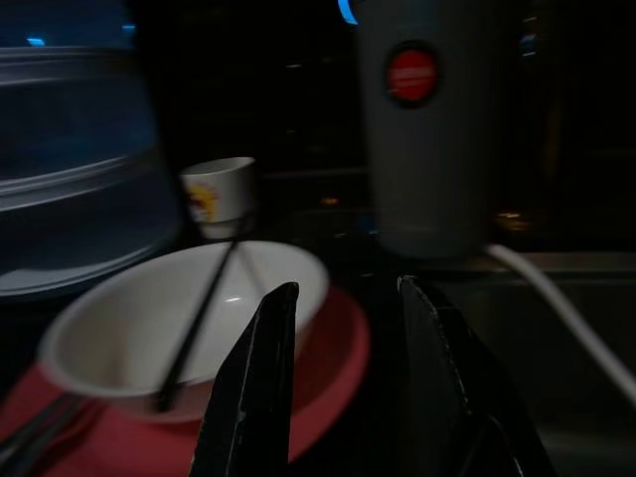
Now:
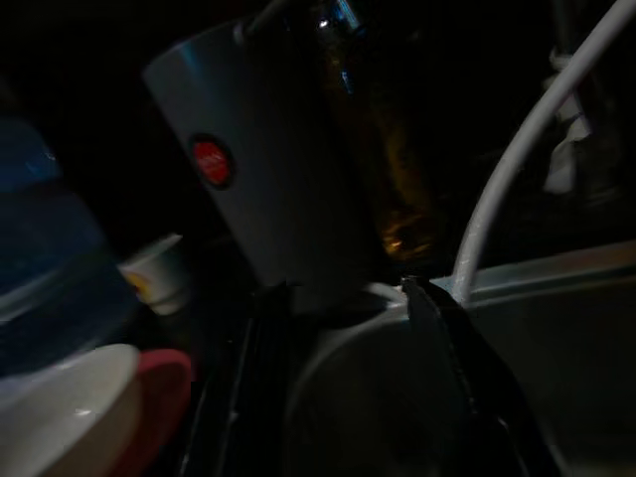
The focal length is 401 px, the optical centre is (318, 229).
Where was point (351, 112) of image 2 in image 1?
[529, 74]
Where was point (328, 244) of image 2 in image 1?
[474, 195]
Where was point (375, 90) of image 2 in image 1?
[556, 59]
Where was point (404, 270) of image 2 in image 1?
[522, 239]
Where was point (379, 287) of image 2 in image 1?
[499, 250]
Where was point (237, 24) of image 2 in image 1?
out of view
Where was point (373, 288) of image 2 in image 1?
[493, 249]
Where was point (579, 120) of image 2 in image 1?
out of view
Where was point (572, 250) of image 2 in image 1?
out of view
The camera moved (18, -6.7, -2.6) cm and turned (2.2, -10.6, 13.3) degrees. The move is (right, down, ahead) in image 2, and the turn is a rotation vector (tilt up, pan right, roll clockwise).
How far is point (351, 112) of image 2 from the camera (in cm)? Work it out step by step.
Same point in image 1: (529, 74)
Lens distortion: small
Without the rotation = (529, 74) rotated by (-2.2, 10.6, -13.3) degrees = (583, 17)
Shift in x = 583 - 351 = 232 px
Pixels from centre = 583 - 318 = 265 px
Depth = (focal length * move right - pixels from centre * move ahead) / shift = (401 * 18 - 265 * (-2.6)) / 232 = (7218 - (-689)) / 232 = 7907 / 232 = 34.1 cm
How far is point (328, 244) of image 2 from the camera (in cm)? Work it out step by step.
Same point in image 1: (474, 195)
Lens distortion: small
Without the rotation = (474, 195) rotated by (-2.2, 10.6, -13.3) degrees = (554, 161)
Shift in x = 554 - 328 = 226 px
Pixels from centre = 554 - 318 = 236 px
Depth = (focal length * move right - pixels from centre * move ahead) / shift = (401 * 18 - 236 * (-2.6)) / 226 = (7218 - (-613.6)) / 226 = 7831.6 / 226 = 34.7 cm
